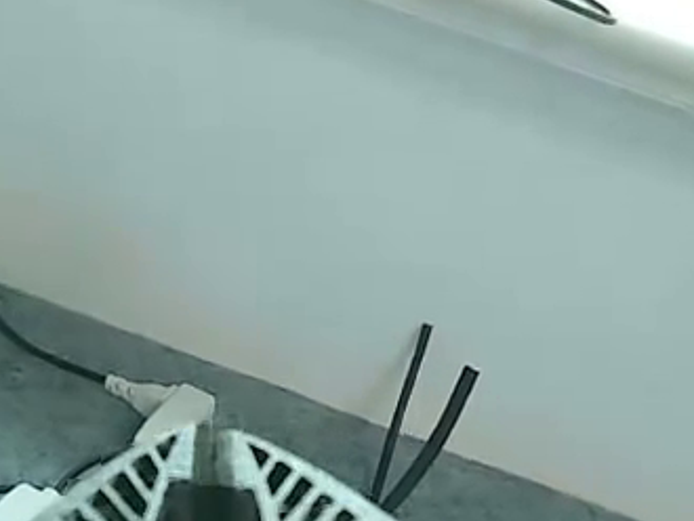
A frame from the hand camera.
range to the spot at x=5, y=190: 50.7 cm
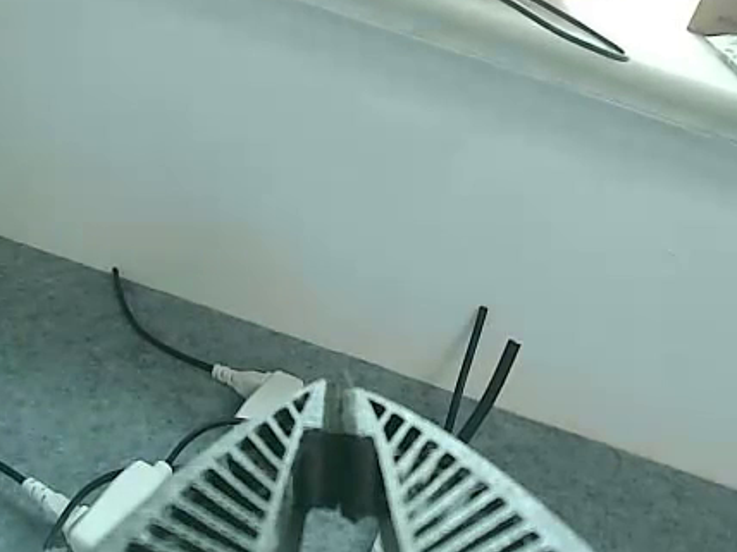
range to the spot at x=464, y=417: 52.4 cm
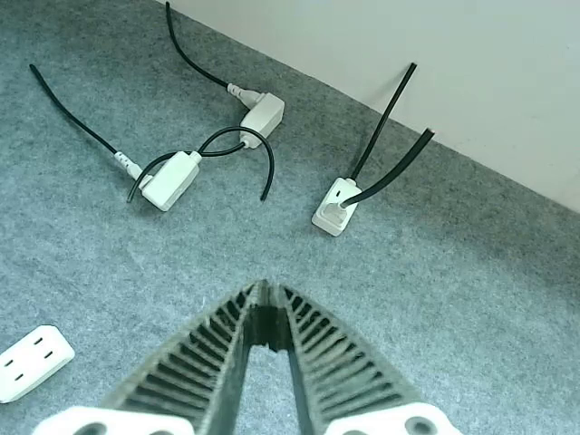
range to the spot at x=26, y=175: 35.3 cm
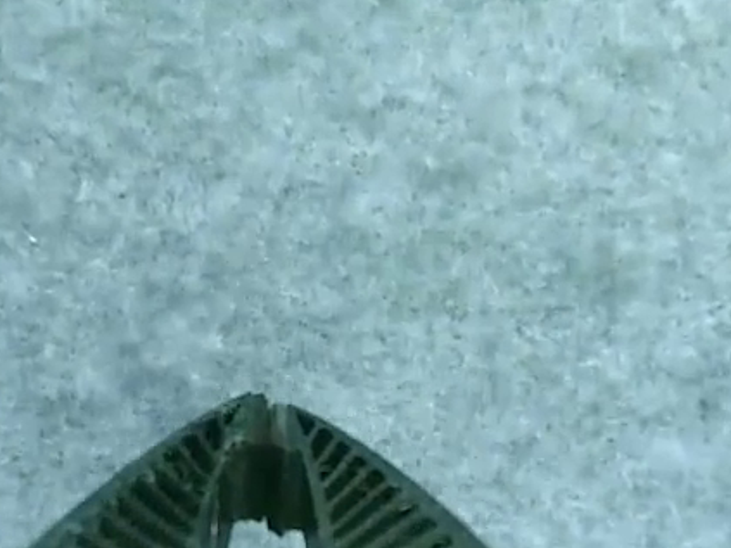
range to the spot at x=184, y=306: 15.3 cm
